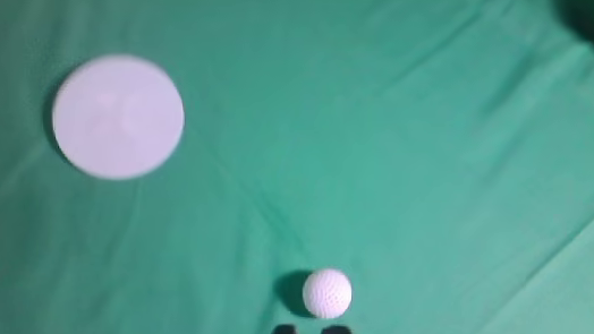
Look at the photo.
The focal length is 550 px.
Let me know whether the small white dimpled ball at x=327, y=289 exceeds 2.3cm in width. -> Yes.
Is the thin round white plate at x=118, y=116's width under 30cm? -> Yes.
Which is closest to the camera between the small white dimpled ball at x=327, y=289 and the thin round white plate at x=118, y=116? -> That would be the small white dimpled ball.
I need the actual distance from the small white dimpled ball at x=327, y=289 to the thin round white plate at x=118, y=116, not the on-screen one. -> ~0.264m
